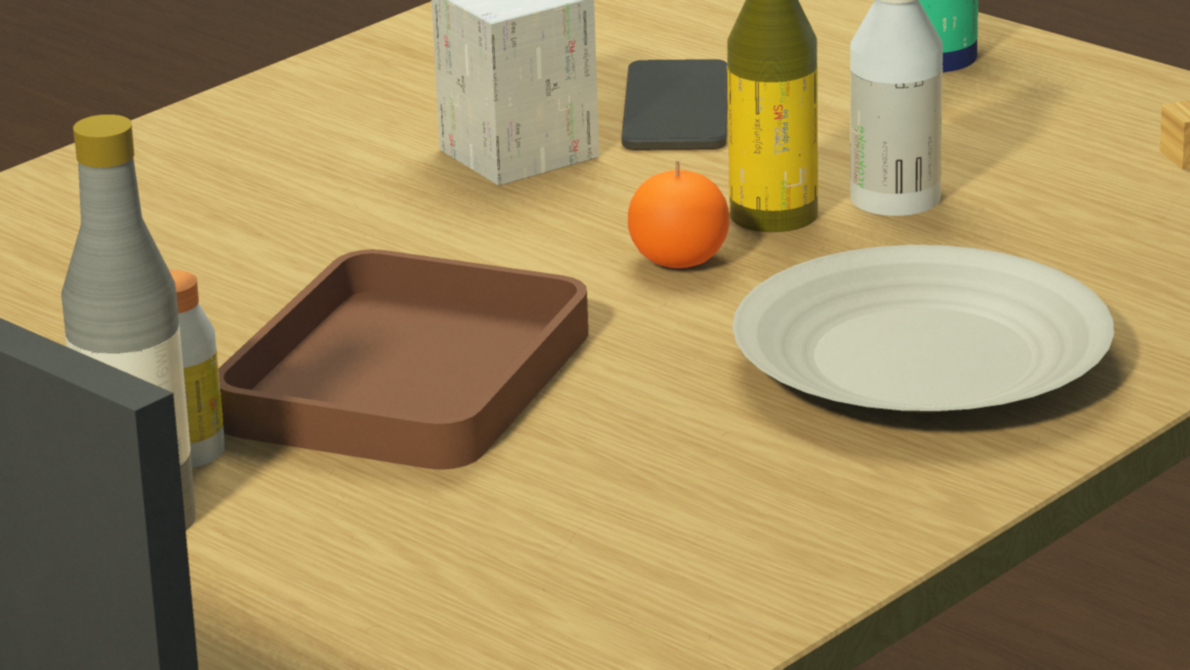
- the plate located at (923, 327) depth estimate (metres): 2.14
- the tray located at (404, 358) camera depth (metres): 2.13
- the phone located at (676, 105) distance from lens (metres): 2.45
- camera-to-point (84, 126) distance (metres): 1.87
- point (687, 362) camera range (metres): 2.12
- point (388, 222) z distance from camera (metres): 2.31
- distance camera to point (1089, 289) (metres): 2.14
